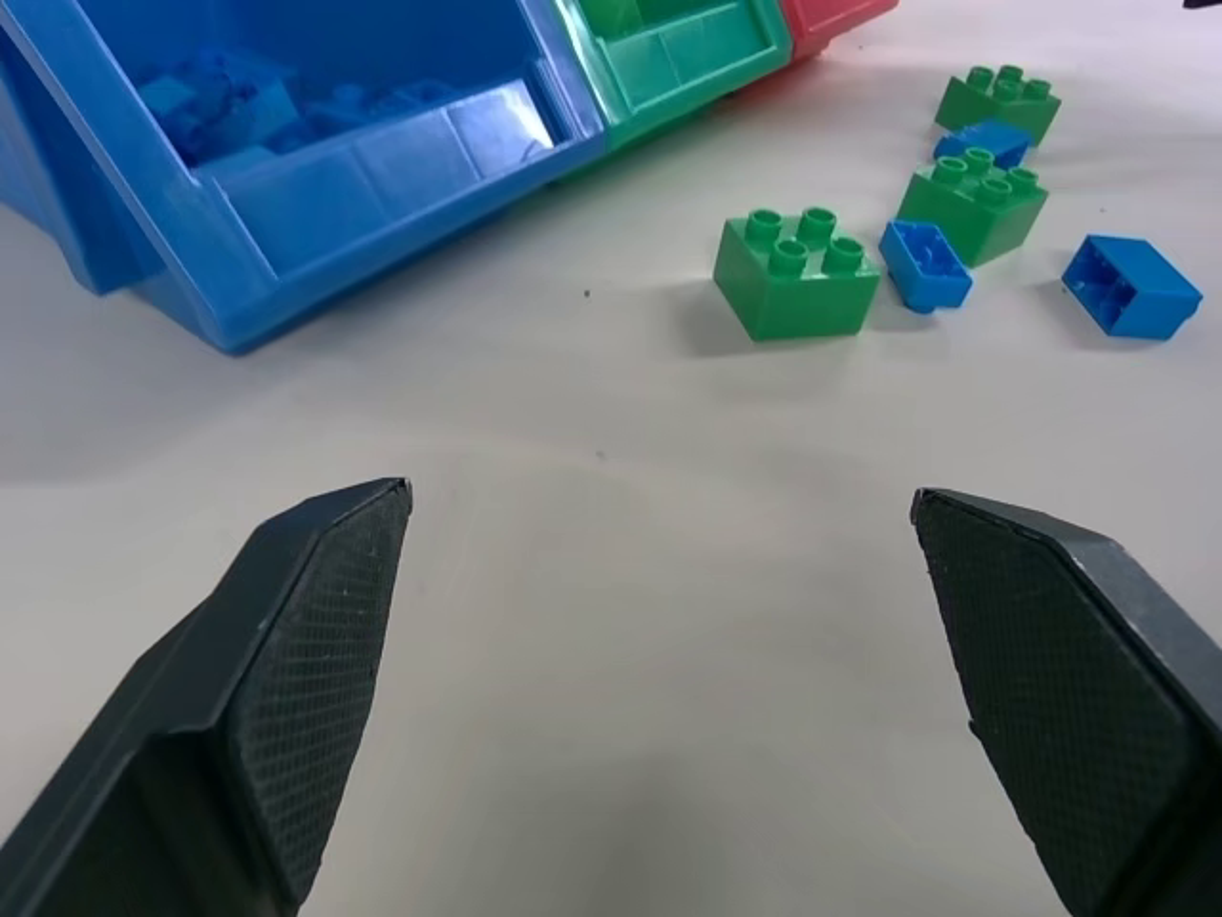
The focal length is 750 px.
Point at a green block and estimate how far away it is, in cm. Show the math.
Position in the image: (795, 277)
Opposite edges: (714, 277), (879, 271)
Span in the image = √((879 - 714)² + (277 - 271)²) = 165 px
Physical span ≈ 4.4 cm
Distance from the camera = focal length × physical span / span in the image = 750 × 4.4 / 165 = 20.0 cm
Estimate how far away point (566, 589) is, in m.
0.133
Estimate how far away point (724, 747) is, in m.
0.113
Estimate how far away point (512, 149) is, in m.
0.186
